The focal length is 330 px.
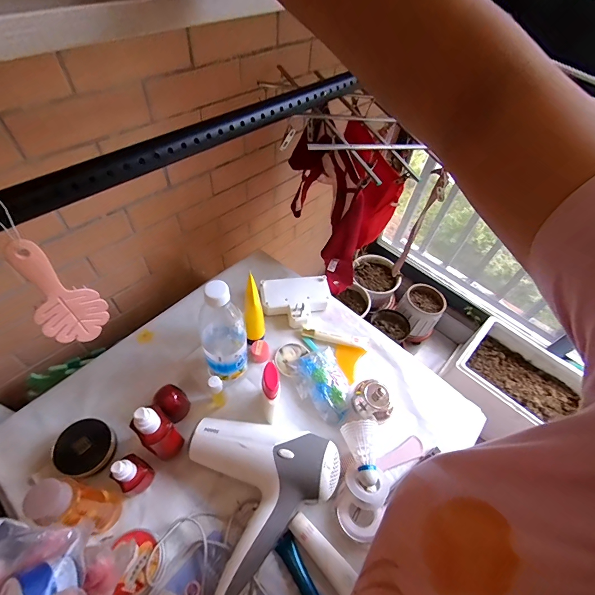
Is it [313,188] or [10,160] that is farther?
[313,188]

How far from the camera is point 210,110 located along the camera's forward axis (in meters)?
0.64

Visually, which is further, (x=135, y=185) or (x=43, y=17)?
(x=135, y=185)

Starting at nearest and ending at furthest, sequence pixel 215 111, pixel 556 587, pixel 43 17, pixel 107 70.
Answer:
pixel 556 587 < pixel 43 17 < pixel 107 70 < pixel 215 111

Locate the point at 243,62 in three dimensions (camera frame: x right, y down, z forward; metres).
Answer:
(-0.105, -0.454, 0.638)

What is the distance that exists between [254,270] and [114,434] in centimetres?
39.5

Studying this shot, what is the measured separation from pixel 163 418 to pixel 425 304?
4.529 ft

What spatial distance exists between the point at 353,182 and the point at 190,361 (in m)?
0.46

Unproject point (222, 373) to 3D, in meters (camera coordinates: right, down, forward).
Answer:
(-0.116, 0.119, 0.511)

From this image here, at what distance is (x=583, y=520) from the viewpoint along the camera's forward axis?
16.2 centimetres

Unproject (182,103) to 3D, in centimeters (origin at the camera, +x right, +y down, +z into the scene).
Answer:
(-21.2, -35.8, 60.8)

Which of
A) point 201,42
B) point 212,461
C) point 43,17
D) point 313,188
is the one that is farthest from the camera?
point 313,188

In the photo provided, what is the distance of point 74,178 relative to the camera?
0.33 m

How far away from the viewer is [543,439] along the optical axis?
0.647 ft

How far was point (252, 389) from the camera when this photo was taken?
573 mm

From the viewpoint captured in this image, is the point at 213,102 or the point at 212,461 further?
the point at 213,102

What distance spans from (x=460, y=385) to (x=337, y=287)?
73.5cm

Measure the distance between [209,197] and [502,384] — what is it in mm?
1322

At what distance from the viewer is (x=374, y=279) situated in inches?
64.95

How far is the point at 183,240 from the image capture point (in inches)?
31.93

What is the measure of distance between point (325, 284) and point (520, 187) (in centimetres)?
49.1

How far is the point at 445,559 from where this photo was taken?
21.0cm

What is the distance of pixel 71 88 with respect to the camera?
0.47 meters
